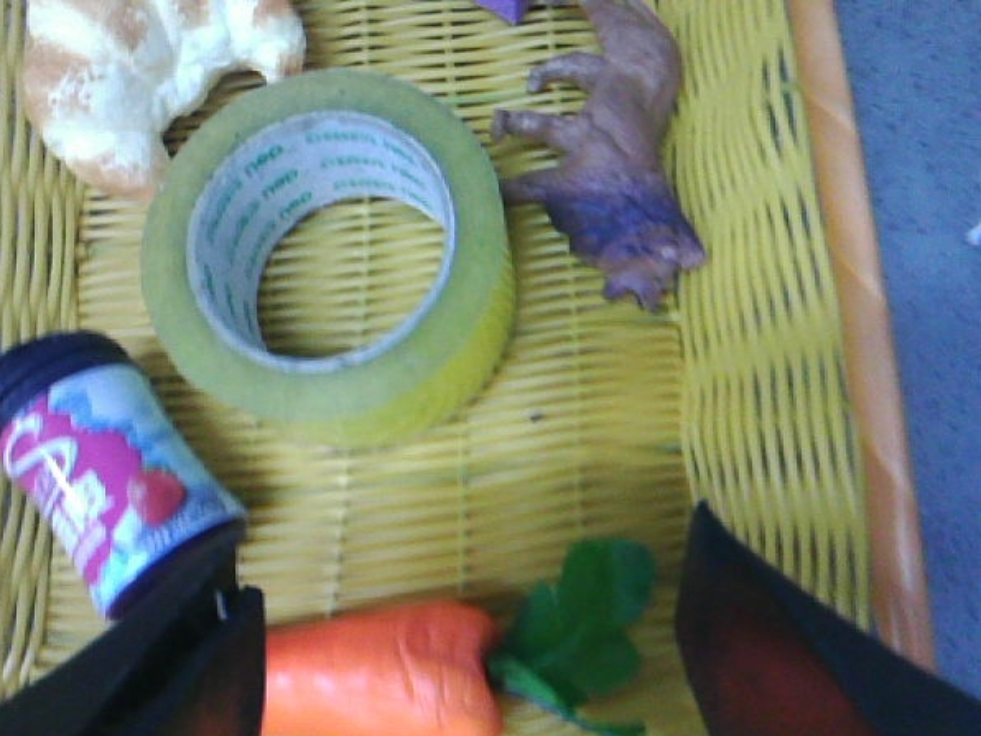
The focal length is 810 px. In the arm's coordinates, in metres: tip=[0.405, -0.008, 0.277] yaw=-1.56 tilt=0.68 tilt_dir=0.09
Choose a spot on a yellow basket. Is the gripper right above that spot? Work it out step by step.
Yellow basket: pixel (748, 399)
Spot straight below the gripper: (497, 620)
Offset right in the picture ≈ 0.078 m
Offset up in the picture ≈ 0.062 m
Picture right, in the arm's axes = (cos(yaw), sin(yaw)) = (cos(-1.56), sin(-1.56)) = (0.011, -1.000)
Picture up, in the arm's axes = (-sin(yaw), cos(yaw)) = (1.000, 0.011)
Move = offset right · picture right + offset up · picture up = 0.078 · (0.011, -1.000) + 0.062 · (1.000, 0.011) = (0.063, -0.077) m
New position = tip + move = (0.405, -0.008) + (0.063, -0.077) = (0.468, -0.085) m
Length of the move = √(0.063² + (-0.077)²) = 0.099 m
Lined up (within 0.02 m)? 0.099 ≥ 0.02, so no
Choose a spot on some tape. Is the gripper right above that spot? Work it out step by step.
Tape: pixel (310, 140)
Spot straight below the gripper: (497, 620)
Offset right in the picture ≈ -0.053 m
Offset up in the picture ≈ 0.150 m
Picture right, in the arm's axes = (cos(yaw), sin(yaw)) = (cos(-1.56), sin(-1.56)) = (0.011, -1.000)
Picture up, in the arm's axes = (-sin(yaw), cos(yaw)) = (1.000, 0.011)
Move = offset right · picture right + offset up · picture up = -0.053 · (0.011, -1.000) + 0.150 · (1.000, 0.011) = (0.149, 0.055) m
New position = tip + move = (0.405, -0.008) + (0.149, 0.055) = (0.554, 0.047) m
Length of the move = √(0.149² + 0.055²) = 0.159 m
Lined up (within 0.02 m)? 0.159 ≥ 0.02, so no
